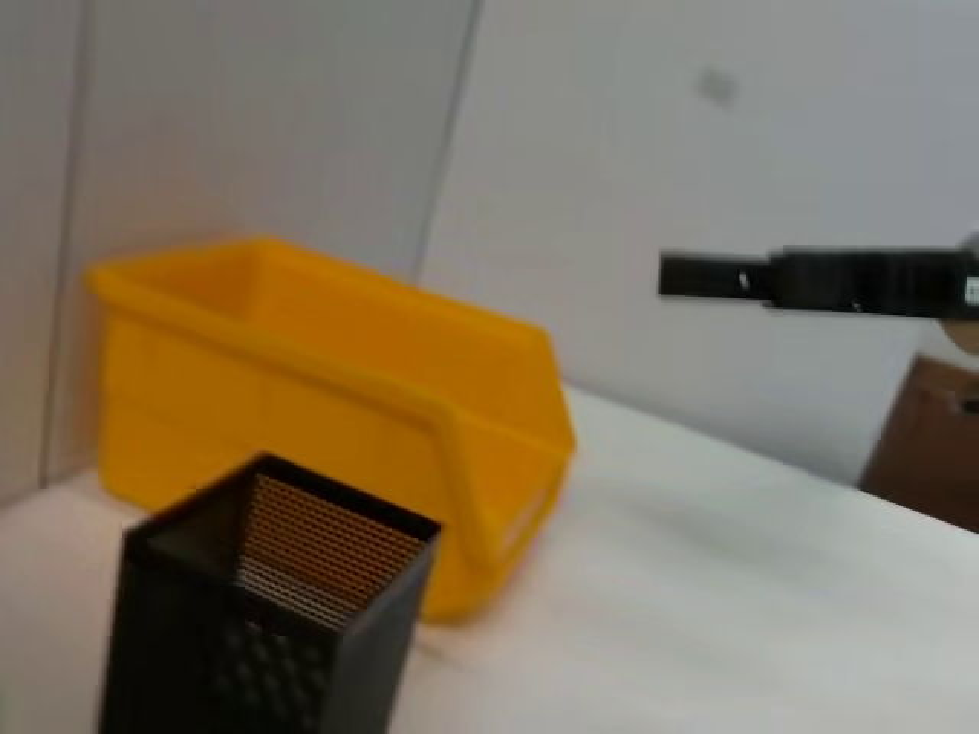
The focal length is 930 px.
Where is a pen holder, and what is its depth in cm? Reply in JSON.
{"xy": [262, 613], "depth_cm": 25.1}
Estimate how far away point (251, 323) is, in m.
0.56
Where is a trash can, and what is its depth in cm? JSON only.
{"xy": [331, 405], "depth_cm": 40.5}
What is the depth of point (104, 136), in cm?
43.2
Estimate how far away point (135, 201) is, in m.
0.47
